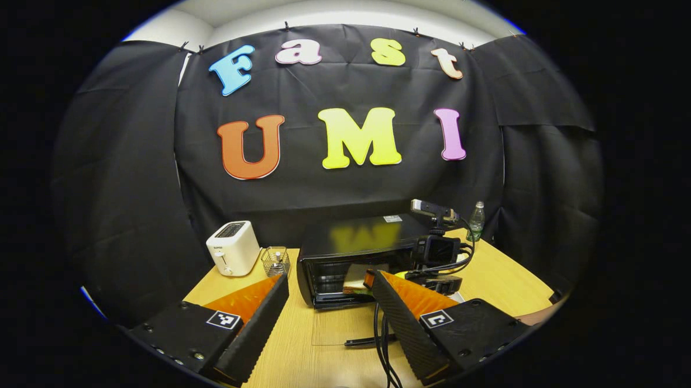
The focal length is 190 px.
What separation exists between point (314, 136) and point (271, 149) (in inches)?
7.26

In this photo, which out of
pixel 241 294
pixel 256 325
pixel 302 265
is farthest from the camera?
pixel 302 265

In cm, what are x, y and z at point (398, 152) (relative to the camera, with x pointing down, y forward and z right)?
(-20.0, 76.2, 22.8)

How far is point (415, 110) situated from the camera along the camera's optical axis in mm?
738

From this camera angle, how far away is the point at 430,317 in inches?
2.58

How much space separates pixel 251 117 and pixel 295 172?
344mm

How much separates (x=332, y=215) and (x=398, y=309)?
66.5cm

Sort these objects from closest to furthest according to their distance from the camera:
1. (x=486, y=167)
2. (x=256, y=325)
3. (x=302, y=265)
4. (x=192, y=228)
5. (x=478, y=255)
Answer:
(x=256, y=325), (x=302, y=265), (x=478, y=255), (x=192, y=228), (x=486, y=167)

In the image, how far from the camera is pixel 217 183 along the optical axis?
0.668 m

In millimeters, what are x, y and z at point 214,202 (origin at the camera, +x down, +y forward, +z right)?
(41, 677, -577)

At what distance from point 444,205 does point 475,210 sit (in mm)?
290

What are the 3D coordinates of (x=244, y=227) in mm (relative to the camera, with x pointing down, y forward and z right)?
(132, 569, -347)

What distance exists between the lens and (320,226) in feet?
1.690

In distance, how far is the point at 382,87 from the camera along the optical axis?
0.717m

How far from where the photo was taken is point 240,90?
626 millimetres

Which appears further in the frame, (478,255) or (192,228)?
(192,228)

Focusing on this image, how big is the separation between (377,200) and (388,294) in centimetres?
66.4

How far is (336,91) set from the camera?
27.34 inches

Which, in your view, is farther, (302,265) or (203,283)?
(203,283)

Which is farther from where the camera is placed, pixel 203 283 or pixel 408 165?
pixel 408 165

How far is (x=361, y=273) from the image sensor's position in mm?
422

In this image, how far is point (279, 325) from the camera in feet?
1.062

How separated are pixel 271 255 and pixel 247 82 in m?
0.858
